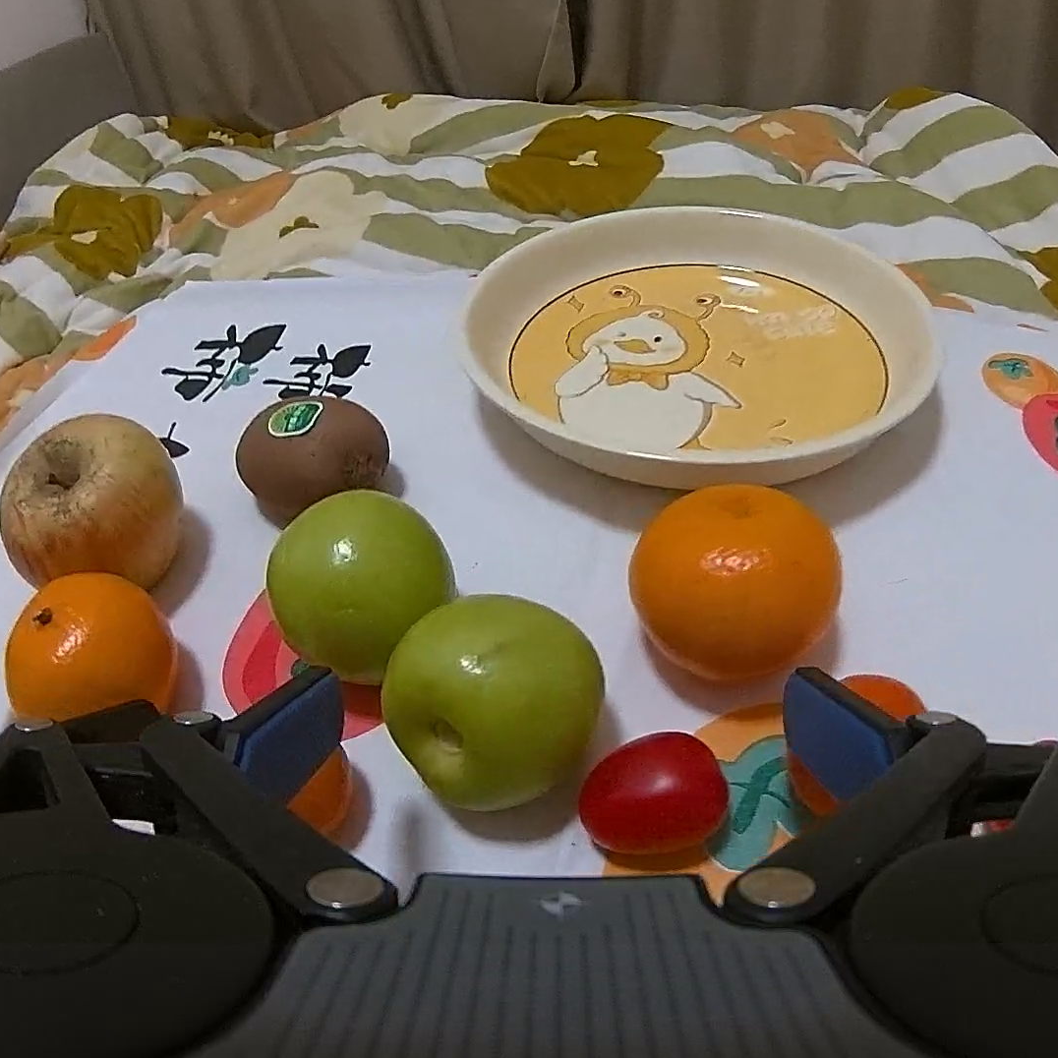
If a sensor reports each object's distance from the lens in meters, which reading would be lower, the kiwi or the green apple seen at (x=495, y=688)?
The green apple.
If the image is given a quarter turn clockwise, would the kiwi end up below or above the green apple?
Above.
To widen the gap between the green apple and the kiwi, which way in the picture should the green apple be slid, right or left?
Right.
